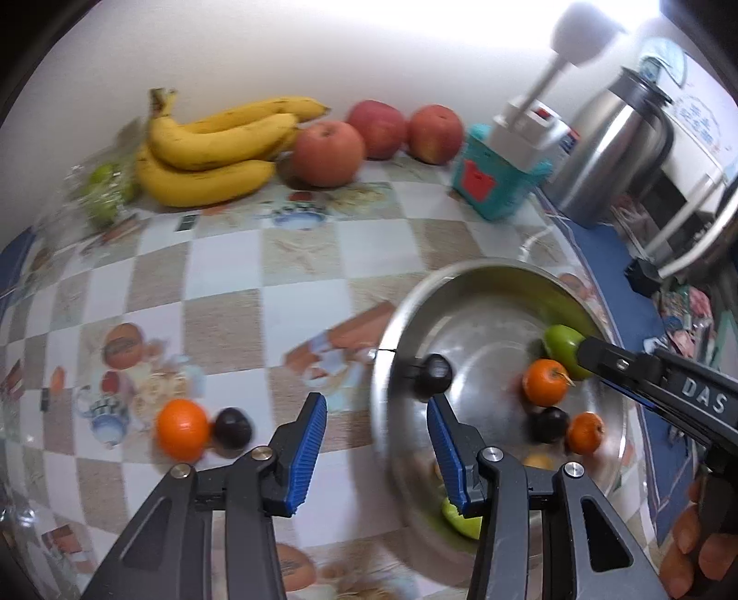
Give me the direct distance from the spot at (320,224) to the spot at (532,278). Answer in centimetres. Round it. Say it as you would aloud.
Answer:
Nineteen centimetres
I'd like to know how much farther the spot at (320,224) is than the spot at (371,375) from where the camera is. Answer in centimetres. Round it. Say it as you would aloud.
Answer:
Five centimetres
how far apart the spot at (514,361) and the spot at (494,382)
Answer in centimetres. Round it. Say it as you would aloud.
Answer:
Three centimetres
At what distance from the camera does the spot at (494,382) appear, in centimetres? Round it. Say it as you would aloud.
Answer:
Twenty centimetres
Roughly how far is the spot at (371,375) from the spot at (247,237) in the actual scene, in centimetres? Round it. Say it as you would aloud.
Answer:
Sixteen centimetres
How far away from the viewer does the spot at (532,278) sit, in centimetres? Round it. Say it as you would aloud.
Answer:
Twenty-two centimetres
